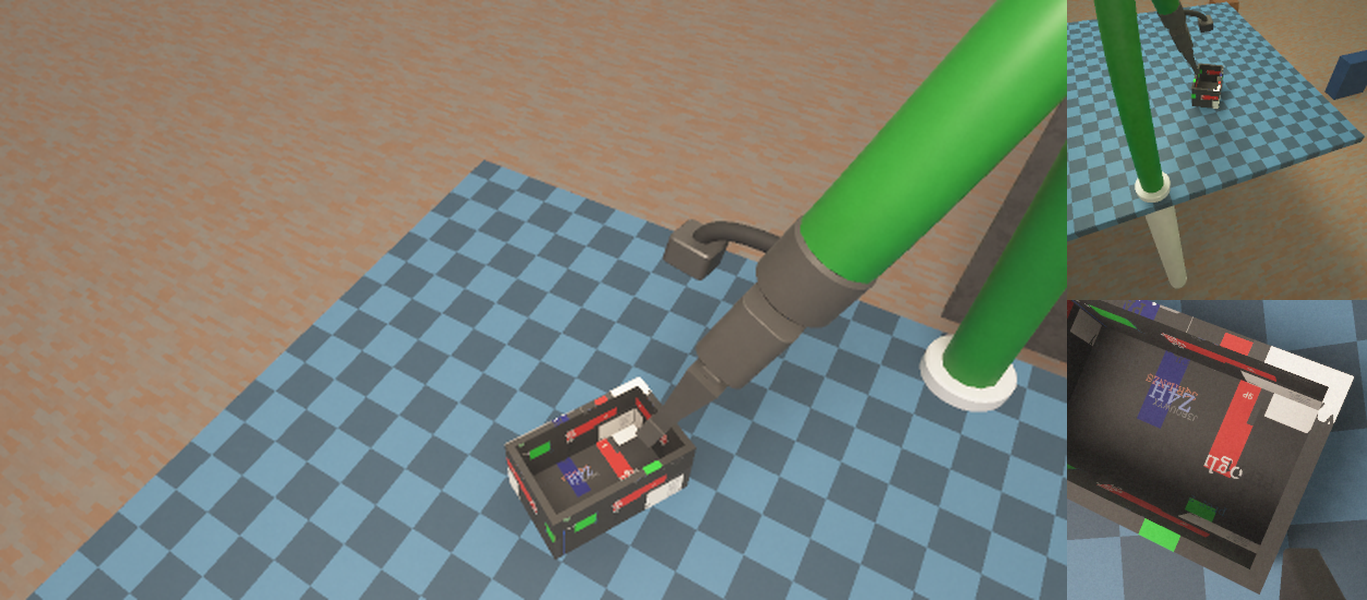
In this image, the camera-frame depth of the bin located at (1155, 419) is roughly 283 mm.
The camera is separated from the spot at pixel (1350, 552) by 265 mm.
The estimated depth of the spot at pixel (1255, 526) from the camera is 270 mm.
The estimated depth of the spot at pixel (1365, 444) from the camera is 267 mm.
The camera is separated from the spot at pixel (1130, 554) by 284 mm.
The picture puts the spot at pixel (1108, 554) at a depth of 286 mm.
